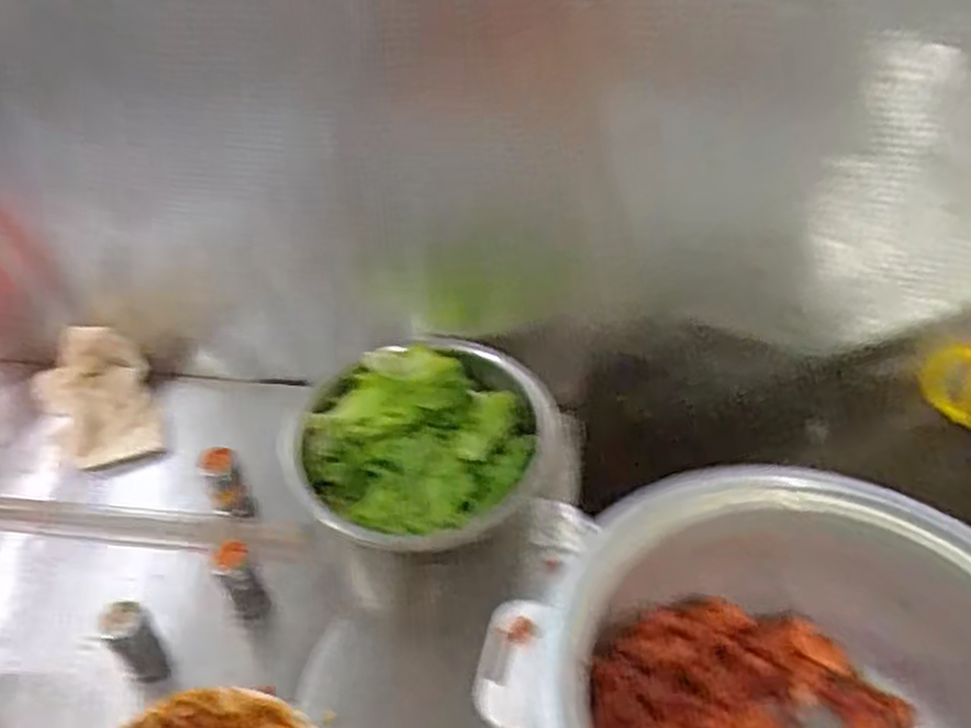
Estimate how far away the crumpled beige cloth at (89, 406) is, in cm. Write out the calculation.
Edge pixels: (96, 325), (96, 470)
Real span ≈ 17.8 cm
Apparent span = 470 - 325 = 145 px
Focal length ≈ 810 px
Distance from the camera = focal length · real span / apparent span = 810 · 17.8 / 145 = 99.4 cm
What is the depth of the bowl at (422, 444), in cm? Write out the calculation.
Edge pixels: (284, 444), (560, 444)
Real span ≈ 29.3 cm
Apparent span = 560 - 284 = 276 px
Distance from the camera = focal length · real span / apparent span = 810 · 29.3 / 276 = 86.0 cm
